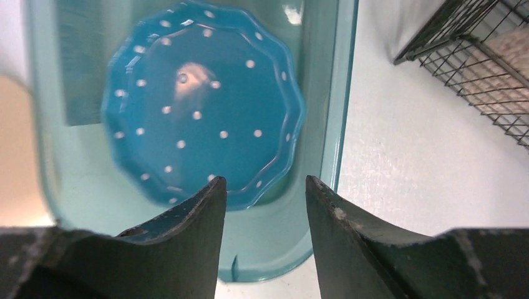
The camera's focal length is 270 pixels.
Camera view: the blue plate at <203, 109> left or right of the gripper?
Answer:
left
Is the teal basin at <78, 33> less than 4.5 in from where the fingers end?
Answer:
no
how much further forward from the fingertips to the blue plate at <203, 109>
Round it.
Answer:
11 cm
